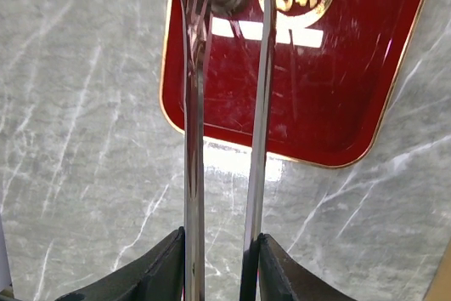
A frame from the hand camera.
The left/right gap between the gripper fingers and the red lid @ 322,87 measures 0.069 meters to the right.
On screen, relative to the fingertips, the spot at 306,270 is lower.
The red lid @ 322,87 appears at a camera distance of 0.251 meters.
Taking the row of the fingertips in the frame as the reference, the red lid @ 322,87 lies above it.
